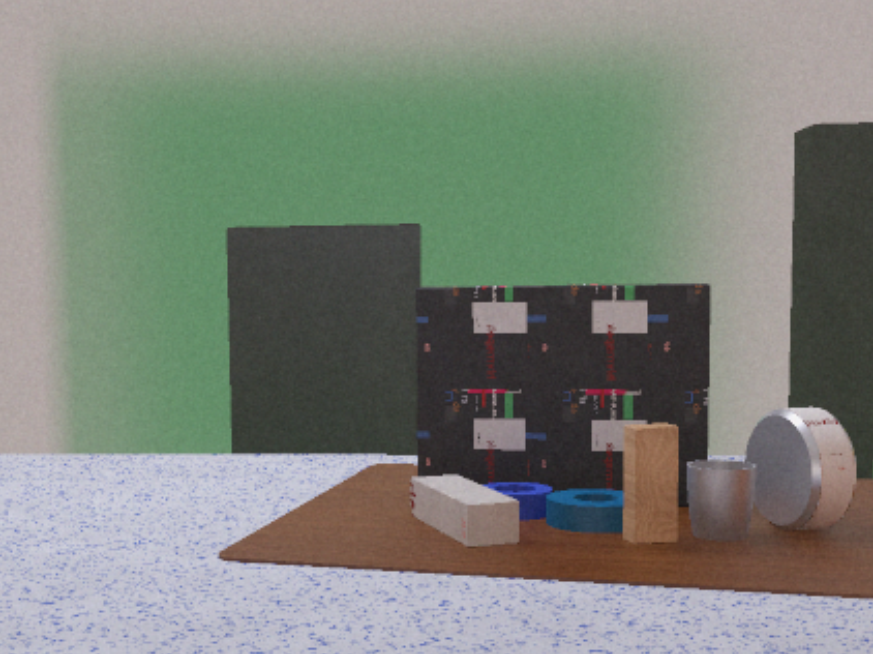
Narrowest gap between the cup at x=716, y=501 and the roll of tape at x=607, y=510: 3.4 cm
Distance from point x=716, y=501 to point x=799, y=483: 6.1 cm
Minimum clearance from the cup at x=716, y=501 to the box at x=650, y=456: 1.5 cm
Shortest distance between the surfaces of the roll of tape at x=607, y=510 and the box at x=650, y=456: 2.1 cm
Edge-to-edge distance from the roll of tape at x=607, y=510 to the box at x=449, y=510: 4.4 cm
